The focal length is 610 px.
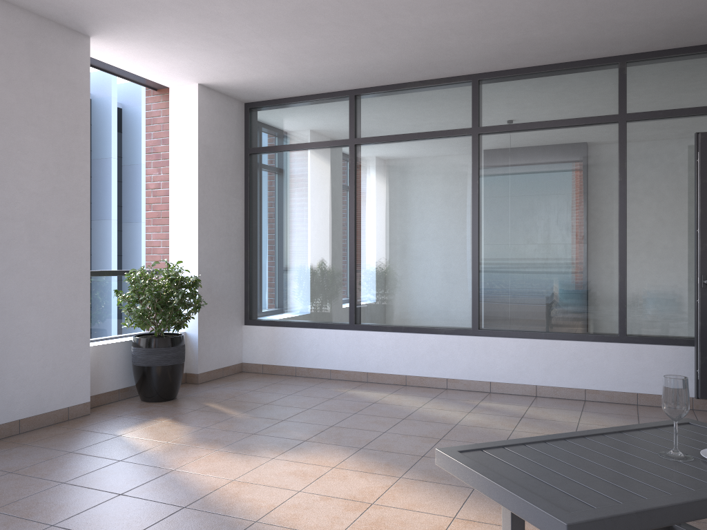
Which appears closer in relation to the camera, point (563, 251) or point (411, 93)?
point (563, 251)

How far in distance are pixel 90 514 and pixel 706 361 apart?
14.0 feet

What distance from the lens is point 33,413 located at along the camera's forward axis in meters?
4.26

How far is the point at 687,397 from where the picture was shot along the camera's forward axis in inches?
84.2

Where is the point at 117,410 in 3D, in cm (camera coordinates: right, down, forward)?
(-187, 115, 485)

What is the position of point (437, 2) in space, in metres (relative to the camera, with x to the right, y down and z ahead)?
(0.56, -1.75, 4.08)

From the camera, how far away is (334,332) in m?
6.14

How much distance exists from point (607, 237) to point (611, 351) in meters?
0.96

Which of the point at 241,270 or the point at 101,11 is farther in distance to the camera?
the point at 241,270

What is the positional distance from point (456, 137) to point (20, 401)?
4146mm

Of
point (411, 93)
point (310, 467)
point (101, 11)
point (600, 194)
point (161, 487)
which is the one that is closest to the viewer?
point (161, 487)

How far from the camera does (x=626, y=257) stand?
5105 mm

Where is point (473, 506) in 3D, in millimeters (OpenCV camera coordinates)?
(574, 1150, 2918)

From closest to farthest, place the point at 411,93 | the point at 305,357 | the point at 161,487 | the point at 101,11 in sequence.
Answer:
the point at 161,487, the point at 101,11, the point at 411,93, the point at 305,357

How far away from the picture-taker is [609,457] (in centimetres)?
218

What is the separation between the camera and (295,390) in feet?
18.4

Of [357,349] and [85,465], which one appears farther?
[357,349]

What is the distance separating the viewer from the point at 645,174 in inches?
199

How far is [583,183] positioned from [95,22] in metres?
4.06

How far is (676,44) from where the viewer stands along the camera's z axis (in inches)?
191

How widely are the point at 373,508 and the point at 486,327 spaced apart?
2971 mm

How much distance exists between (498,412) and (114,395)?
315 centimetres

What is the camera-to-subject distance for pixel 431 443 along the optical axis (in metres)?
3.95
